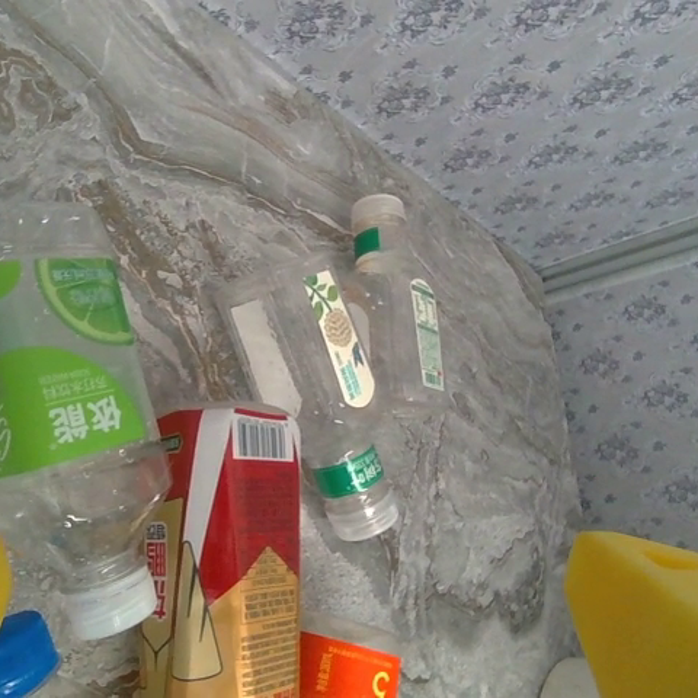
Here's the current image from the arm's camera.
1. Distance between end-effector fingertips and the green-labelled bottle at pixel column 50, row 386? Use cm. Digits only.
13.0
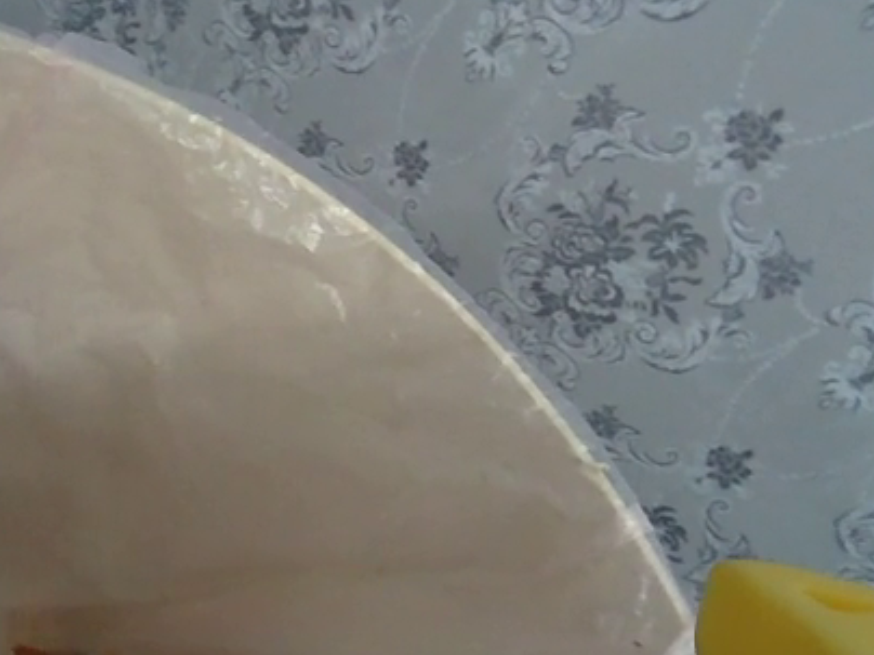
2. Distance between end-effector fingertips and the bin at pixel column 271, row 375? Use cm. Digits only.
9.9
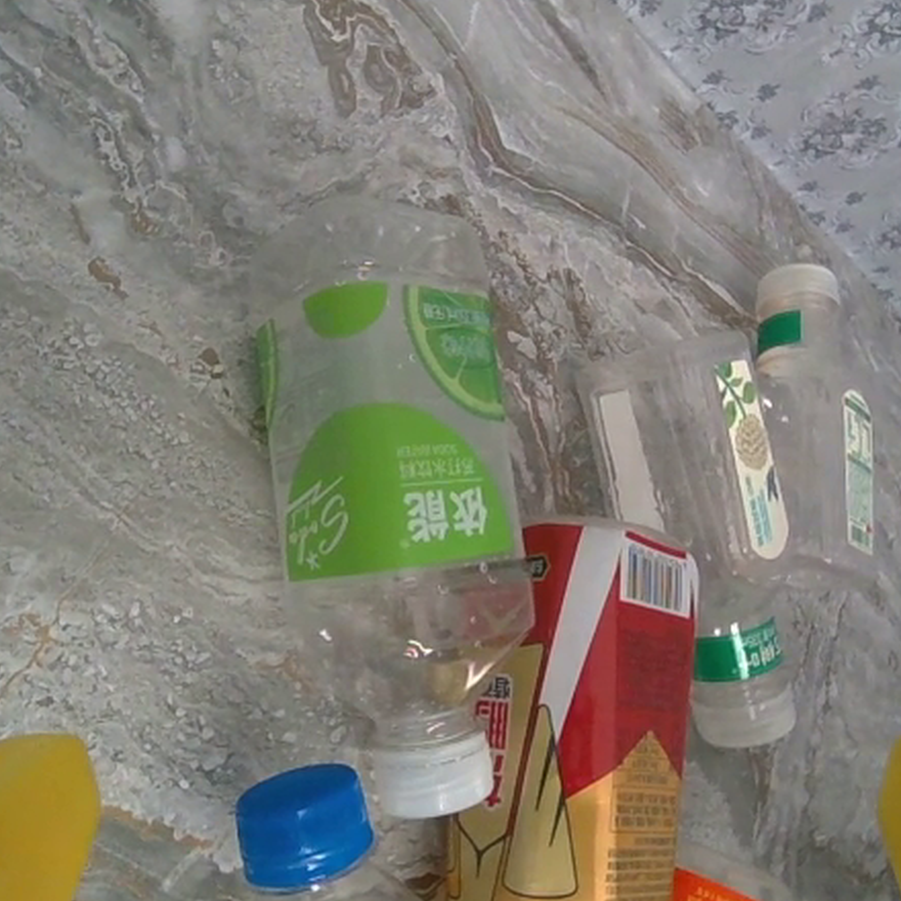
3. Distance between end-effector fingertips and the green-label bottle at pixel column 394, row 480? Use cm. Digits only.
11.0
